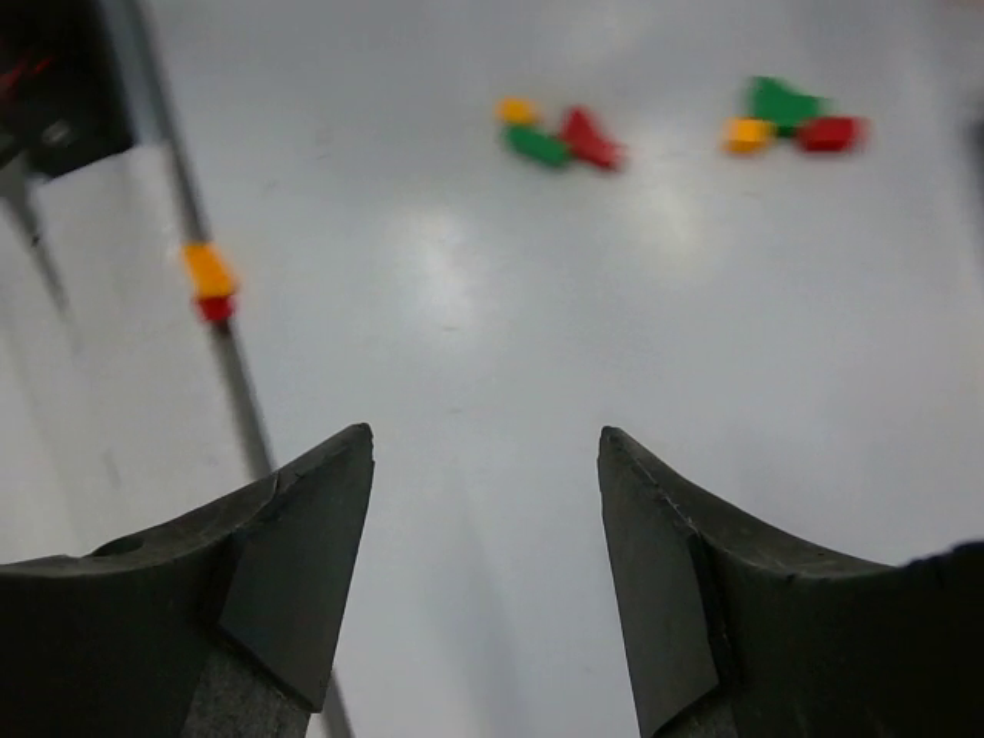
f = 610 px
### Left or right of the claw is the orange-yellow brick at (x=212, y=280)? Tell me briefly.
Confirmed: left.

### what depth is the orange-yellow brick at (x=212, y=280) at
Give it in inches. Tell me briefly.
Somewhere near 13.3 inches.

